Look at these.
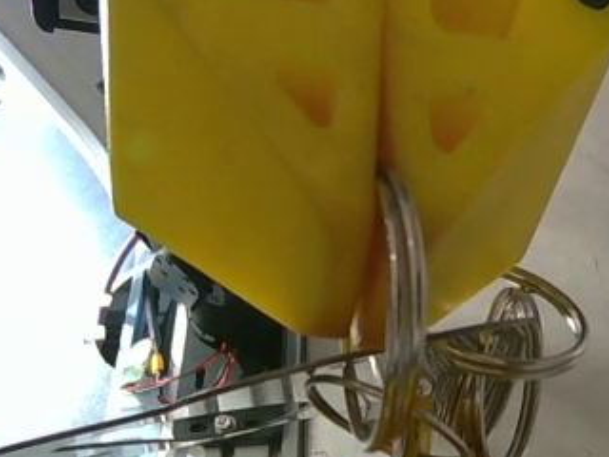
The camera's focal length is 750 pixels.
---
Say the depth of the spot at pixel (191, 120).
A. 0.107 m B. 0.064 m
B
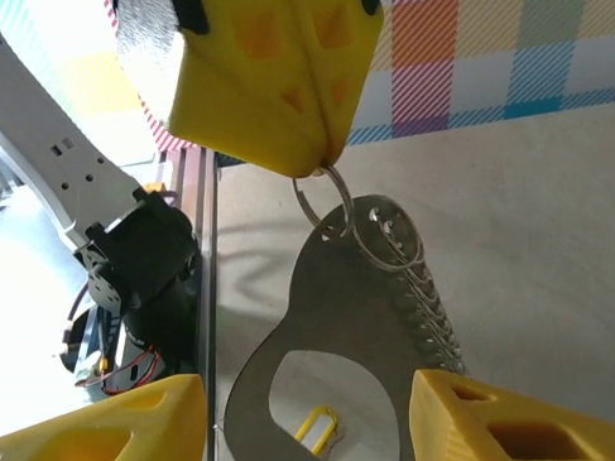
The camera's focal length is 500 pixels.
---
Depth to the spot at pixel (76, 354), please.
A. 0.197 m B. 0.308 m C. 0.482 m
C
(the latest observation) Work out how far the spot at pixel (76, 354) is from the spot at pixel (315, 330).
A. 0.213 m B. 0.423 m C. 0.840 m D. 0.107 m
B
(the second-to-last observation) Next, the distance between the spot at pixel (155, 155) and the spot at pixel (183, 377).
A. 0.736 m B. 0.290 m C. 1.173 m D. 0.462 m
D
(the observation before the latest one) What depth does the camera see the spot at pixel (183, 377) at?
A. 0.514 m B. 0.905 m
A
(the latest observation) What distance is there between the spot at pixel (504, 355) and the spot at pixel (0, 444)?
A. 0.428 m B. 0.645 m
A
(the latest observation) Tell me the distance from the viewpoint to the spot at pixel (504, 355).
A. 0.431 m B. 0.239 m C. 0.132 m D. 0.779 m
A
